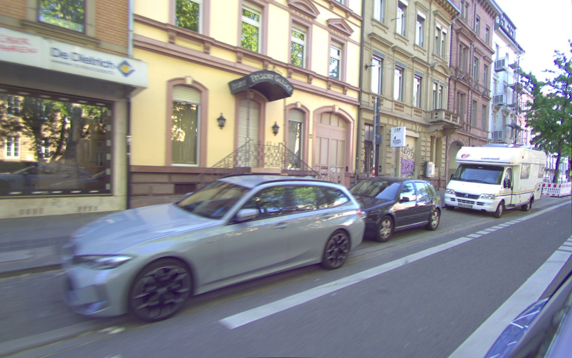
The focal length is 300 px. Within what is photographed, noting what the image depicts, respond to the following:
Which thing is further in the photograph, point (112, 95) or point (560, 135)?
point (560, 135)

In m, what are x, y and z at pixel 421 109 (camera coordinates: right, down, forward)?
(9.23, -4.18, 19.54)

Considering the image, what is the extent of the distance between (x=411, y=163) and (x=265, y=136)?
473 inches

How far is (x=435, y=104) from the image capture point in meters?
21.1

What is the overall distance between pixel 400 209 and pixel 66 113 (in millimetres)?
11380

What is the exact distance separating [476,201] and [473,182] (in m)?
0.77

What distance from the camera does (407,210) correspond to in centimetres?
726

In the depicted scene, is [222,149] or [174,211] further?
[222,149]

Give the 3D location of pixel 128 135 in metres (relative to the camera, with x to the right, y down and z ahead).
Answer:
(-4.42, -1.11, 8.52)

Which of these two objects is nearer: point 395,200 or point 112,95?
point 395,200

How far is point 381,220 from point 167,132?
6.90m

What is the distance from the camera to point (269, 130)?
12.0 metres

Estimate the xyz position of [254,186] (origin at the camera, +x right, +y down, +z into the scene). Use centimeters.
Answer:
(-38, 15, 408)

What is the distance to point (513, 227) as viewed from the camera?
8753 millimetres

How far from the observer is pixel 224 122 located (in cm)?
1056

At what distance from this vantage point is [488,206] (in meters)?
11.1

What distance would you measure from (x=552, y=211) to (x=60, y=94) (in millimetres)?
18784

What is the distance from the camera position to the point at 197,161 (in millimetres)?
10382

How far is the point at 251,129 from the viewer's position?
11678mm

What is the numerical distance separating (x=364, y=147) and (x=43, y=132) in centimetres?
1801

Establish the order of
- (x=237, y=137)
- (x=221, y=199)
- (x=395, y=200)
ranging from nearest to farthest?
(x=221, y=199) → (x=395, y=200) → (x=237, y=137)

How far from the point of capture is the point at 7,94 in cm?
770

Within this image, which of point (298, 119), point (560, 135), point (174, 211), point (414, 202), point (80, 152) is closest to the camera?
point (174, 211)
